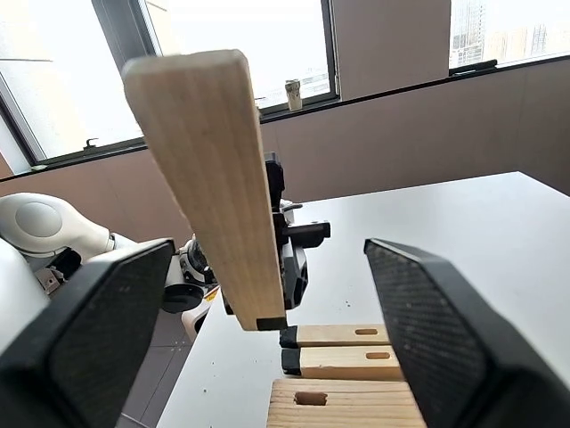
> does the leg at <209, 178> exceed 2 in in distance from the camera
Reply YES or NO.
YES
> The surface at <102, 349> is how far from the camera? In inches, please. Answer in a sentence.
The depth is 2.5 in.
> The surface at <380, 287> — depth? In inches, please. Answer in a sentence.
It's roughly 3.7 in from the lens.
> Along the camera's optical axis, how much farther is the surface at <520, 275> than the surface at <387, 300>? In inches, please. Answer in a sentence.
I'd say 13.7 in.
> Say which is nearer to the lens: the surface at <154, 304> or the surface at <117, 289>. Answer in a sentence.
It's the surface at <117, 289>.
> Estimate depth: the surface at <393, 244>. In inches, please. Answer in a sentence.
That's 3.5 in.
